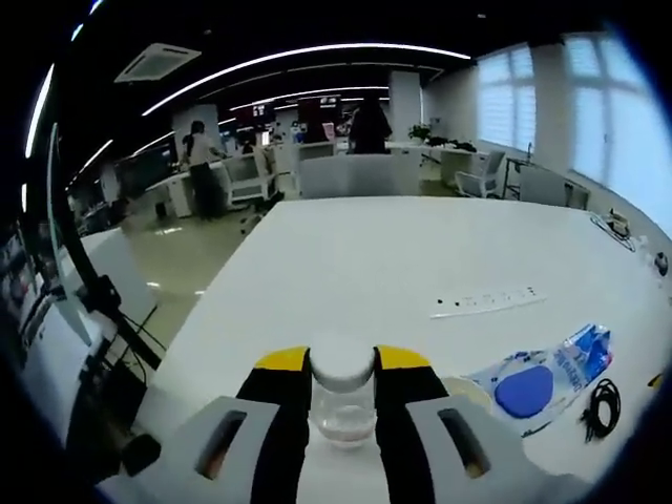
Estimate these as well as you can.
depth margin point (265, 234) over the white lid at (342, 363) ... 546 mm
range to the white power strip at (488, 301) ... 341 mm
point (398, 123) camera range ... 4771 mm
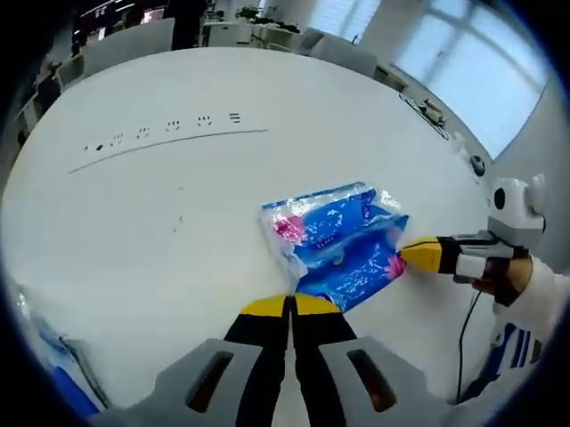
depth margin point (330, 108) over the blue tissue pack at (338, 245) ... 168 mm
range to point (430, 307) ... 159 mm
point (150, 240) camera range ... 119 mm
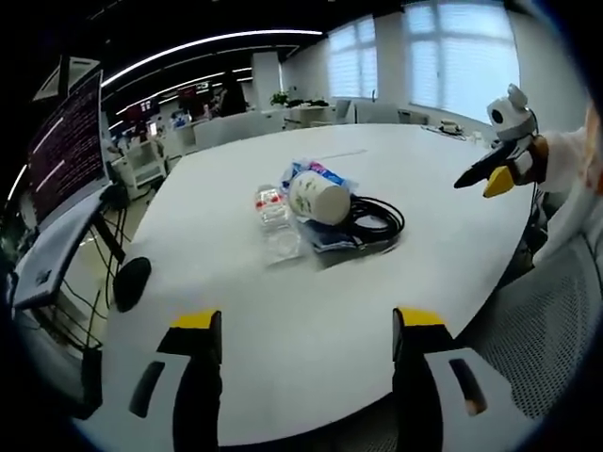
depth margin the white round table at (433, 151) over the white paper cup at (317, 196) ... 472 mm
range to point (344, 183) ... 334 mm
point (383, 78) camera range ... 2482 mm
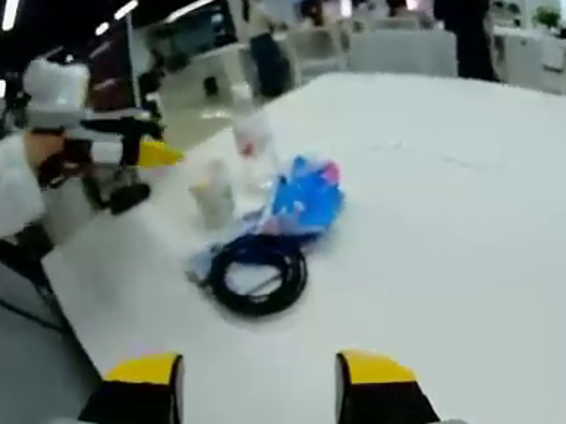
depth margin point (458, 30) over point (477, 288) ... 1667 mm
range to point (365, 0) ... 3484 mm
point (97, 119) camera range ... 311 mm
